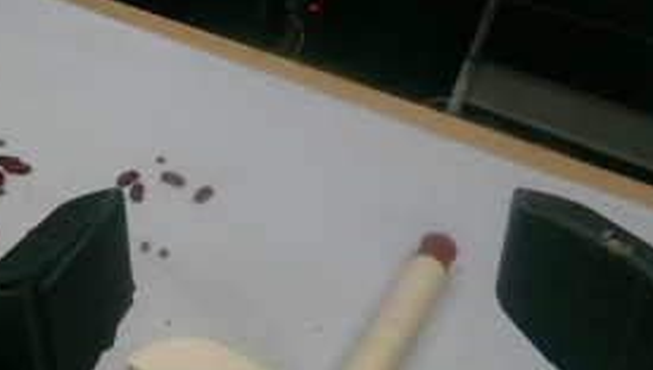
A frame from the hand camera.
Tell me the distance from the viewpoint to the spot at (x=184, y=112). A rough figure will do.
That's 42 centimeters.
In the actual world, the spot at (x=184, y=112) is how far from the spot at (x=411, y=235)? A rough figure will do.
About 21 centimeters, straight-line.
What depth would a depth sensor at the camera report for the spot at (x=324, y=10)? A rough figure will do.
It's about 203 centimeters away.
